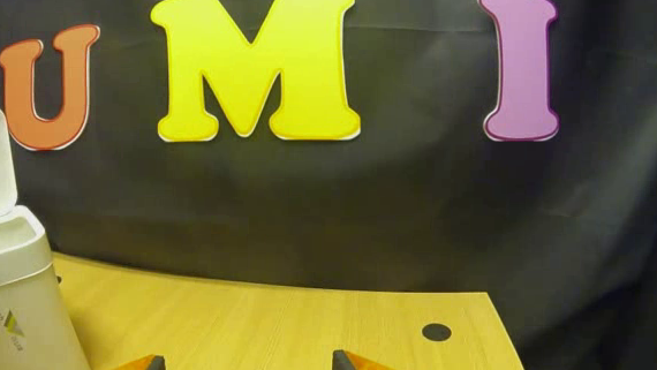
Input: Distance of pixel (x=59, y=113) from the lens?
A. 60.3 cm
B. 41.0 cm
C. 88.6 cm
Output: A
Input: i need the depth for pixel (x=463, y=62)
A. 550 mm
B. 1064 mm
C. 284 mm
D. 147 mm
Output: A
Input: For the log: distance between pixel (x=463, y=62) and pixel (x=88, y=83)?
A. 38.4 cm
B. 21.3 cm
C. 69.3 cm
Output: C
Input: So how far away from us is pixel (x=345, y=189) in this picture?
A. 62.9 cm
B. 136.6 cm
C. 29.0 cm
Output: A
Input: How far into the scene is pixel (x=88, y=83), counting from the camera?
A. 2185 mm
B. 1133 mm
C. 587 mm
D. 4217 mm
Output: C
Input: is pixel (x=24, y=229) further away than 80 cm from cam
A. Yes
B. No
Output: B
